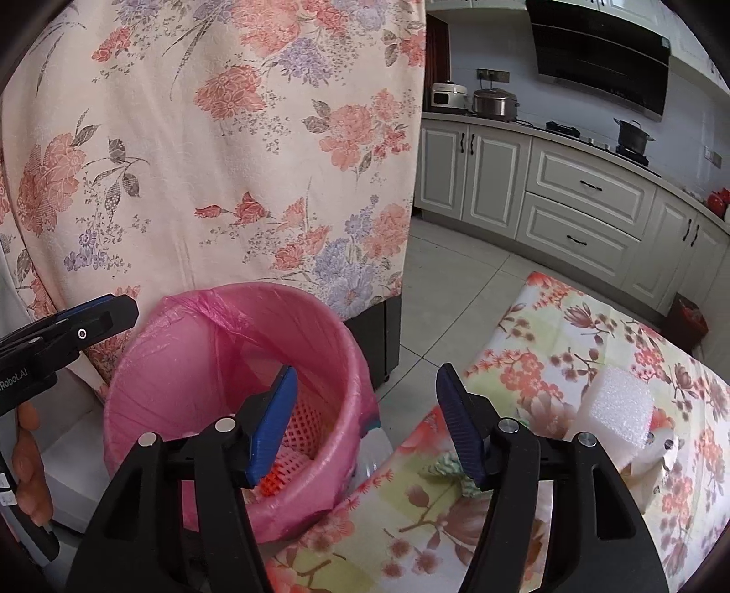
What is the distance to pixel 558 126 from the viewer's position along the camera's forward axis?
107.3 cm

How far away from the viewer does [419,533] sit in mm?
154

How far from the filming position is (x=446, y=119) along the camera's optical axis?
1374 mm

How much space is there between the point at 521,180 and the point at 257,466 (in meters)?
1.66

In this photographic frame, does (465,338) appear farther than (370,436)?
Yes

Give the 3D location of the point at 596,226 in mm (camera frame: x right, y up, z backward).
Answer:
(1208, 394, -1078)

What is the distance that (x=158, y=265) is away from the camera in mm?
269

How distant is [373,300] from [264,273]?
0.28m

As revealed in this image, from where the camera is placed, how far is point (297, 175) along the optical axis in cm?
35.1

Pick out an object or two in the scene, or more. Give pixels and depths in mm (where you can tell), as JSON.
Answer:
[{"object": "flowered tablecloth", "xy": [548, 347], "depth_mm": 277}, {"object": "clear plastic bottle", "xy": [377, 449]}, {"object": "pink-lined bin", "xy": [192, 319], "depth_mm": 266}]

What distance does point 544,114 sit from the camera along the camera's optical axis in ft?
4.21

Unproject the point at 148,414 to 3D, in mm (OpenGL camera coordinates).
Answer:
(-224, -116, -205)

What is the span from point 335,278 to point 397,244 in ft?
0.59

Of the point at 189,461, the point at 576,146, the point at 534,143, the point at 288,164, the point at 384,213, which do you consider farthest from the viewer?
the point at 534,143

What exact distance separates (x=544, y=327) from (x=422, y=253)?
1.34 metres

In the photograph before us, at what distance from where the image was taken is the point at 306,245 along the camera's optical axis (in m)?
0.41

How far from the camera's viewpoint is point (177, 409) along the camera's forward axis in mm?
256

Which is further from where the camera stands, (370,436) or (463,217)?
(463,217)
